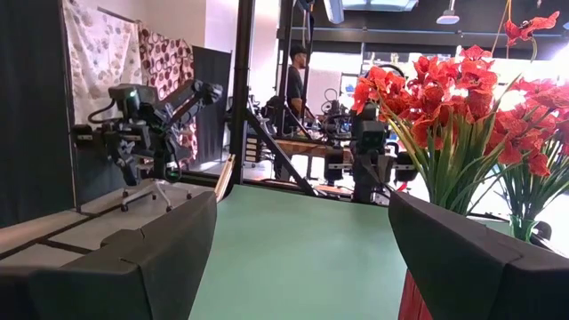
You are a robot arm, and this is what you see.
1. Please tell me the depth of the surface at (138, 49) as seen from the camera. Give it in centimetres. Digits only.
281.1
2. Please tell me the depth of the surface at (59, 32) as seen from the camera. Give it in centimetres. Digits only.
230.6
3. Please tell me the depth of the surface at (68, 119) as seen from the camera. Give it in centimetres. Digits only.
245.6
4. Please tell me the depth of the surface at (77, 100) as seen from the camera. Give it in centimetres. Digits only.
241.1
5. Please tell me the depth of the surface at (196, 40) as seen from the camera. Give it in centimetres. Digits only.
342.1
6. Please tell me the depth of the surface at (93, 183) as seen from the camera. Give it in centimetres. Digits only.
287.6
